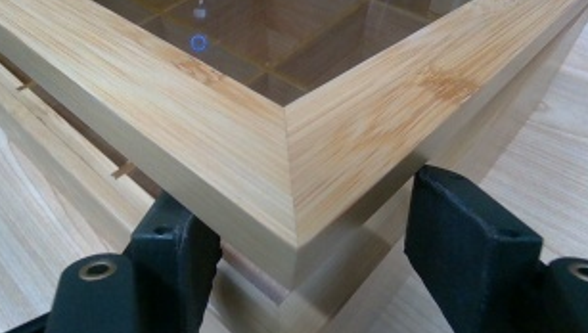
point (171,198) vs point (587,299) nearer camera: point (587,299)
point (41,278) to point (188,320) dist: 0.16 metres
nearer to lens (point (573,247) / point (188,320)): point (188,320)
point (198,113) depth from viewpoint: 0.08 metres
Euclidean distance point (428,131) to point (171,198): 0.05 metres
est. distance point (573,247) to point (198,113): 0.19 metres
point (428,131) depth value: 0.08 metres
